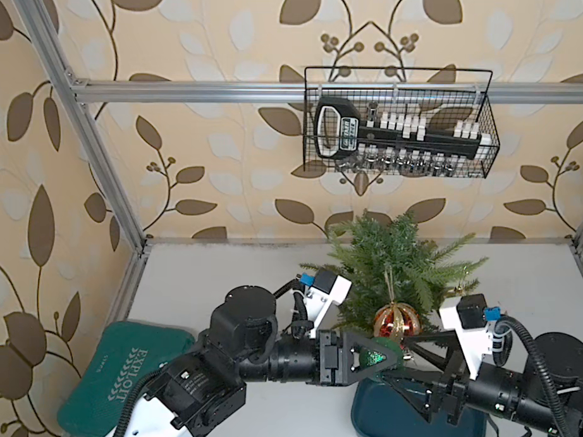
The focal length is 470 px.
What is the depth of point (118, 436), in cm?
45.9
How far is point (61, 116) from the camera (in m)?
0.946
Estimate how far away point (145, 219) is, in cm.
122.0
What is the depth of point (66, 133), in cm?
96.8
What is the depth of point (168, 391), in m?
0.490
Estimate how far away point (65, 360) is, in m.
0.966
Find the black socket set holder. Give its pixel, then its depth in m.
(400, 141), 0.851 m
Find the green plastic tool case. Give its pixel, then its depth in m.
(125, 354), 0.964 m
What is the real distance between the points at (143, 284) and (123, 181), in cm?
25.3
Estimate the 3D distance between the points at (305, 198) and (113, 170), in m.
0.460
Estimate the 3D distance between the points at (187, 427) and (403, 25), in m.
0.780
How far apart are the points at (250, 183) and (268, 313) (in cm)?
70.5
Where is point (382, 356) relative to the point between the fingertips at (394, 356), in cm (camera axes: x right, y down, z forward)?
-1.8, -0.5, -3.3
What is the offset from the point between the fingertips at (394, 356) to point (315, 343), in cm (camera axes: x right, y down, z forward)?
-10.1, -2.2, -4.0
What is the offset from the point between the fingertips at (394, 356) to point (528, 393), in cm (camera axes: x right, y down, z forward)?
12.7, 2.2, -11.3
